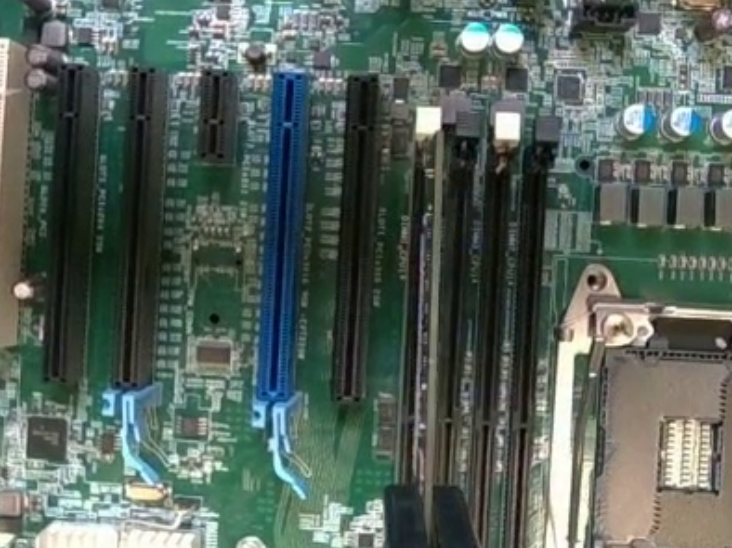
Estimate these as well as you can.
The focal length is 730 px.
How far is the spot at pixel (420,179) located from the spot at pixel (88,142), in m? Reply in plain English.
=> Best guess: 0.095 metres.
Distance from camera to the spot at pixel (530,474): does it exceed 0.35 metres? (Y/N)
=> N
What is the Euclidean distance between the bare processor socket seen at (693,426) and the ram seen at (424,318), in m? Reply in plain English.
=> ~0.081 metres
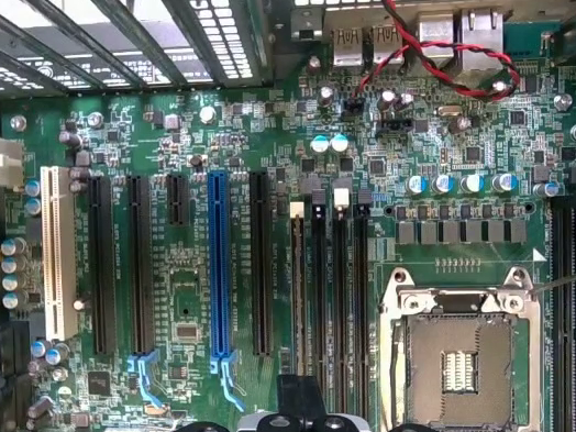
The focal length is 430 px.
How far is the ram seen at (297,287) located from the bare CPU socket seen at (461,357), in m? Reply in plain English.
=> Best guess: 0.087 metres.
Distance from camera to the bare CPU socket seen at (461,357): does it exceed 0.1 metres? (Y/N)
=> Y
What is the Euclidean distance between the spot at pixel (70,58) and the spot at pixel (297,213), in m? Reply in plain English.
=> ~0.116 metres
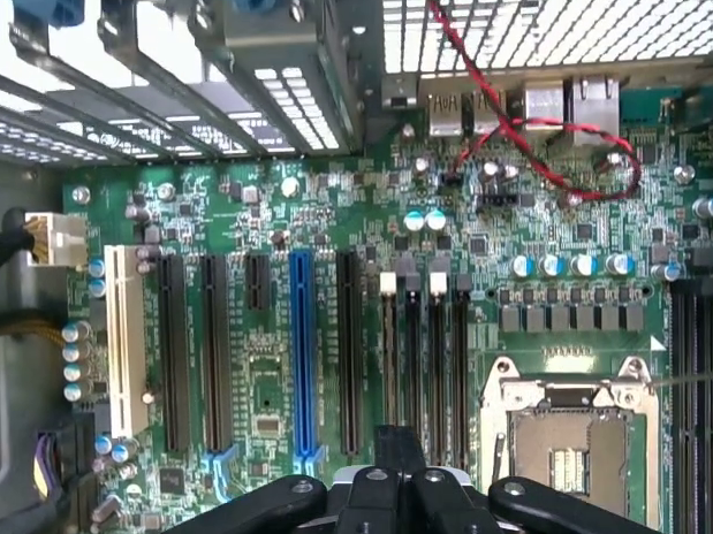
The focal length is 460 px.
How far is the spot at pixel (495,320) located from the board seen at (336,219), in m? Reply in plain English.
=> Best guess: 0.084 metres.
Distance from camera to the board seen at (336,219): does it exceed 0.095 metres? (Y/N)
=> Y
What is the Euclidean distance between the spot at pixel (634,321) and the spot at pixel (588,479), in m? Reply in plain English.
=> ~0.073 metres
